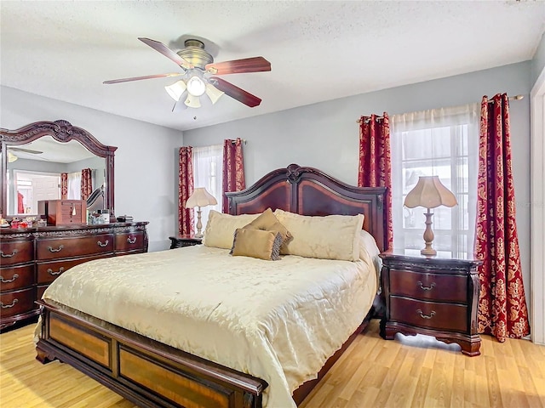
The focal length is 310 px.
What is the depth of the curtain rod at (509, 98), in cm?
286.1
